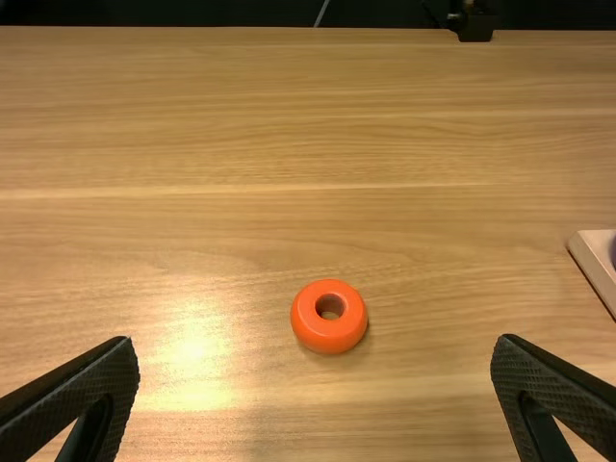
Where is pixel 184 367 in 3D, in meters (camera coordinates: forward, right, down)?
(0.202, -0.068, 0.075)

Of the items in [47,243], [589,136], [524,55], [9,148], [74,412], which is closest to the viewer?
[74,412]

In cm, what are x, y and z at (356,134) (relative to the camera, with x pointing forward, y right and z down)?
(36.0, 4.3, -9.1)

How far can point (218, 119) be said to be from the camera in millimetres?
370

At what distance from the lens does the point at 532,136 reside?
368 millimetres

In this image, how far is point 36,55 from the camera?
1.496 ft

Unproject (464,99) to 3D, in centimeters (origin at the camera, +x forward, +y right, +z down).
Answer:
(41.5, 16.9, -14.4)

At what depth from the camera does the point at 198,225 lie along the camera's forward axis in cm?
27.3

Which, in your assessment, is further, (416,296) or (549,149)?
(549,149)

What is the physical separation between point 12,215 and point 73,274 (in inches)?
3.36

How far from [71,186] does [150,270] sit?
11.9 cm

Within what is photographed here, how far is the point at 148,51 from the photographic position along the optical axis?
473mm

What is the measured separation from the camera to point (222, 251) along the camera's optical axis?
25.7 centimetres

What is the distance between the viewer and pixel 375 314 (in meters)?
0.228

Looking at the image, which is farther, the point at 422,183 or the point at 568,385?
the point at 422,183

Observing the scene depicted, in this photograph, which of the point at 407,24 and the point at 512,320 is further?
the point at 407,24

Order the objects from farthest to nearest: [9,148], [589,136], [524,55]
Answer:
[524,55], [589,136], [9,148]

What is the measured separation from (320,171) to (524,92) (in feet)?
0.931

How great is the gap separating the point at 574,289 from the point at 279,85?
0.340 metres

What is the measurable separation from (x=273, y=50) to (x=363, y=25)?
0.173 metres

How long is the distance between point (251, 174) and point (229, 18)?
366 millimetres

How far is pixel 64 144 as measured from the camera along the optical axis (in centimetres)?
33.4

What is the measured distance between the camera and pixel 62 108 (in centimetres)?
37.6
